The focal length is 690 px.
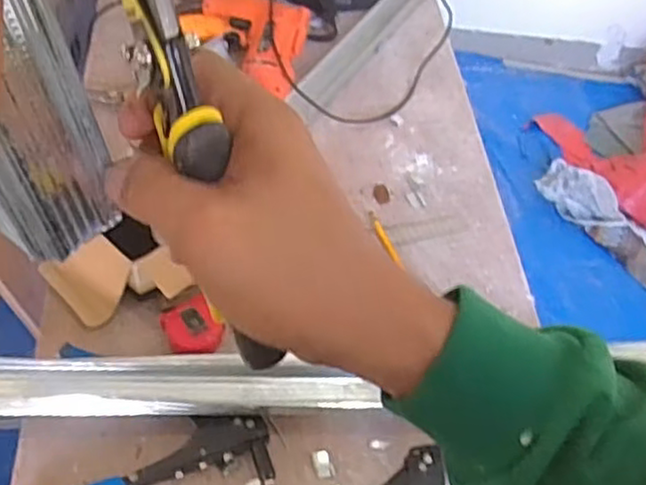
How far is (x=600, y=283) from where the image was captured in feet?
5.734

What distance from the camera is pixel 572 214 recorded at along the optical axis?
5.971 feet

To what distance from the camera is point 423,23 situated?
3.807 ft

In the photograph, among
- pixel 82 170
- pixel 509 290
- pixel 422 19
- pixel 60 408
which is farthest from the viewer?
pixel 422 19

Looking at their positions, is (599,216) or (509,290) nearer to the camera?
(509,290)

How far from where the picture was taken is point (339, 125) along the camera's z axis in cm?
103.4

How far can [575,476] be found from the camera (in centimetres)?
25.2

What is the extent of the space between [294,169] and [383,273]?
0.169 feet

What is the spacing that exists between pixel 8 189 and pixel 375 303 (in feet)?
0.468

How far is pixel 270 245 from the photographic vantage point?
250mm

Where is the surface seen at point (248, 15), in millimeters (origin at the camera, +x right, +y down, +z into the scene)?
(-110, -337, 1022)

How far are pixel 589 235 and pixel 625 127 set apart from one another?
16.13 inches

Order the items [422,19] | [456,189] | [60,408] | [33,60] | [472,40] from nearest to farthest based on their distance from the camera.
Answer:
[33,60], [60,408], [456,189], [422,19], [472,40]

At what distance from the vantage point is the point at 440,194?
37.93 inches

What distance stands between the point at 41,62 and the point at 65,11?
123.6cm

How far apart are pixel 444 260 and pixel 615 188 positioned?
3.859 ft

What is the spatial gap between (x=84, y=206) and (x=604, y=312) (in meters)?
1.631

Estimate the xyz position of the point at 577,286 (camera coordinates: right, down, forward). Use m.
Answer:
(0.633, 0.110, 1.746)

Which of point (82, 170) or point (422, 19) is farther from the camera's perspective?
point (422, 19)

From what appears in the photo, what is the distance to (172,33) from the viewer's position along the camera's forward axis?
0.804ft

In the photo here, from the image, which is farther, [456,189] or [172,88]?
[456,189]

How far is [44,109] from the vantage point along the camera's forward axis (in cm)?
25.1

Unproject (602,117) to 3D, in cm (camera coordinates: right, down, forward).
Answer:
(81.0, -36.4, 203.7)
